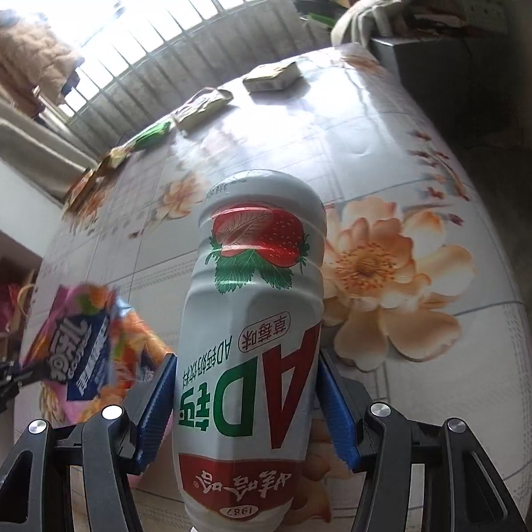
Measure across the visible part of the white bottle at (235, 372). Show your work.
Real span ~ 5.0 cm
Endpoints: (177, 366), (314, 380)
Apparent span = sqrt((314 - 177)**2 + (380 - 366)**2) = 138 px
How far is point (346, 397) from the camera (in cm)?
8.2
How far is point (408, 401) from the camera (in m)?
0.105
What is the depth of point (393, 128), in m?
0.176
